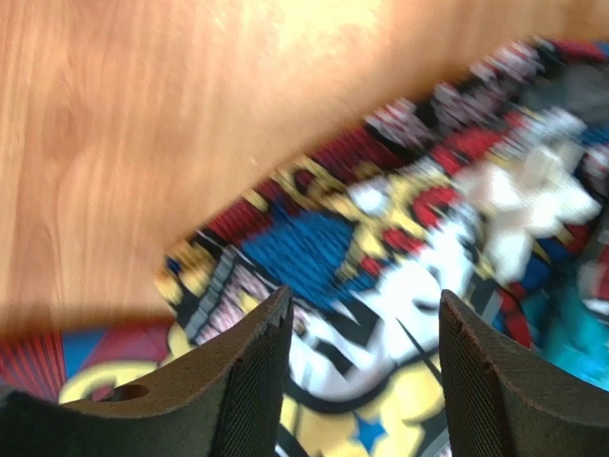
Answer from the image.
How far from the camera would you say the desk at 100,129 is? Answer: Roughly 18.1 cm.
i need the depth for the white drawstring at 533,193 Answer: About 17.1 cm from the camera.
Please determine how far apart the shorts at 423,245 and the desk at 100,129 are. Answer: Just about 11.9 cm.
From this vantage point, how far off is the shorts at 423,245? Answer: I'd say 17.8 cm.
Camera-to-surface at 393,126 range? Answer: It's 20.3 cm away.
